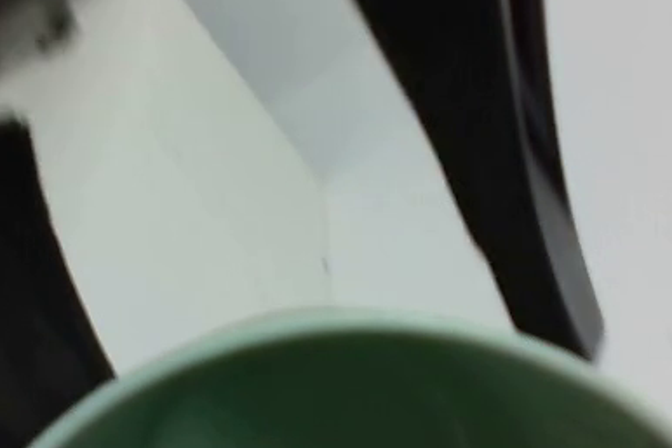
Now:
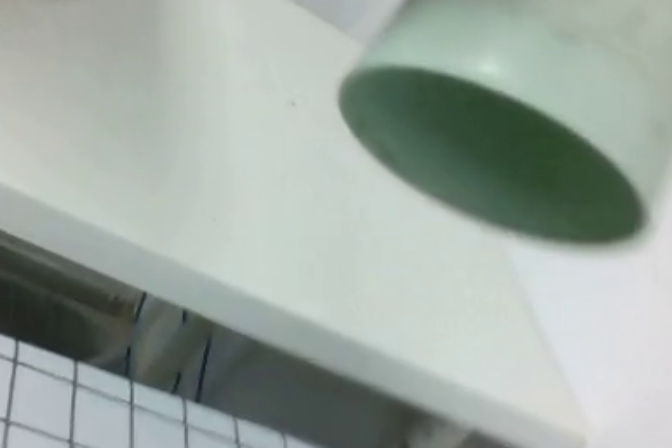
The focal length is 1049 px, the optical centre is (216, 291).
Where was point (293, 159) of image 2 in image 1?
[141, 217]
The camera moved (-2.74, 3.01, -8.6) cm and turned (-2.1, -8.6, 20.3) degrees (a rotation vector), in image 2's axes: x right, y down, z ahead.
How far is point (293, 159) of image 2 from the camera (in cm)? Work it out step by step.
Match in image 1: (141, 217)
Lens distortion: small
Corrected for the turn = (141, 217) rotated by (2.1, 8.6, -20.3) degrees = (268, 182)
Shift in x = 268 - 293 = -25 px
Pixels from centre = 268 - 216 = 52 px
Depth = (focal length * move right - pixels from centre * move ahead) / shift = (1049 * (-2.74) - 52 * (-8.6)) / (-25) = (-2874.26 - (-447.2)) / (-25) = -2427.06 / (-25) = 97.1 cm
